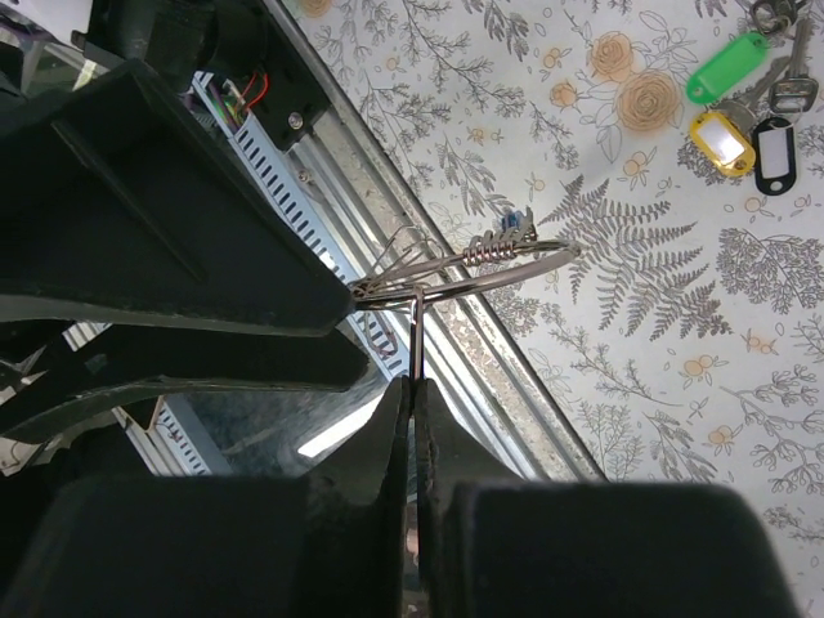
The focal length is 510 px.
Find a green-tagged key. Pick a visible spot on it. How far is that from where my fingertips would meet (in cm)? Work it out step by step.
Where the fingertips would meet: at (414, 377), depth ≈ 14.9 cm
Green-tagged key: at (734, 63), depth ≈ 31.4 cm
Forward = object depth - fingertip depth = 31.4 - 14.9 = 16.5 cm
Right of the fingertips ≈ 20.1 cm
Down from the fingertips ≈ -17.7 cm
Total distance = √(forward² + right² + down²) = √(16.5² + 20.1² + (-17.7)²) = 31.5 cm
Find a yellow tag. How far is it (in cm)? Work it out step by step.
Pixel: (719, 140)
Opposite edges: (697, 116), (748, 172)
Apparent span = √((748 - 697)² + (172 - 116)²) = 76 px
Real span ≈ 5.0 cm
Distance = focal length × real span / apparent span = 510 × 5.0 / 76 = 33.6 cm
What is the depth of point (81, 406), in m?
0.169
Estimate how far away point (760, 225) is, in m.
0.333
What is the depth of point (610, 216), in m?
0.373
